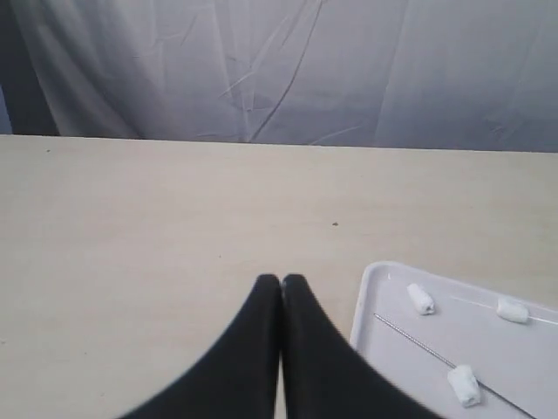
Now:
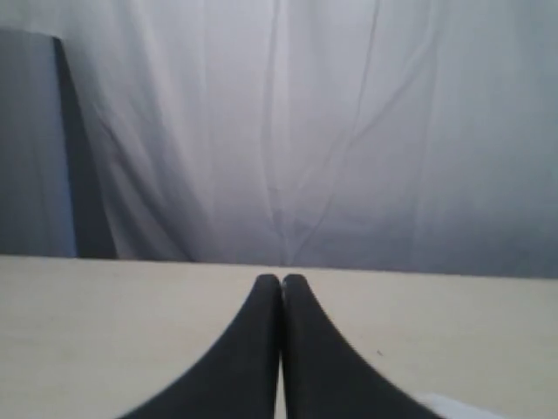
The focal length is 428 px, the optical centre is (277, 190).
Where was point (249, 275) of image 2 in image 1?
[205, 152]
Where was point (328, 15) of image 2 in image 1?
out of view
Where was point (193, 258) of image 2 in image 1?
[143, 133]
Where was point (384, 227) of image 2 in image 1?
[350, 101]
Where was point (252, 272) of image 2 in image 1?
[208, 149]
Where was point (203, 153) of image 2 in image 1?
[146, 10]
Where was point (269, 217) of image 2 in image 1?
[227, 90]
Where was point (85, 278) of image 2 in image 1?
[17, 156]
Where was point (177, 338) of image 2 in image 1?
[126, 218]
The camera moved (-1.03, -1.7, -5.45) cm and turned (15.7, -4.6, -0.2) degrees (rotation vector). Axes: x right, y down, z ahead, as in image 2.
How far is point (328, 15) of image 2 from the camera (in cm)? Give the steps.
In image 1: out of view, so can't triangulate
Estimated depth ≈ 73.2 cm
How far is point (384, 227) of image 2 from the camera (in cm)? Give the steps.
In image 1: (350, 101)
Lens distortion: small
Corrected for the turn = (350, 101) rotated by (-15.7, 4.6, 0.2) degrees = (385, 219)
Parallax in y = 219 − 227 = -8 px, too small to triangulate
Estimated depth ≈ 85.5 cm
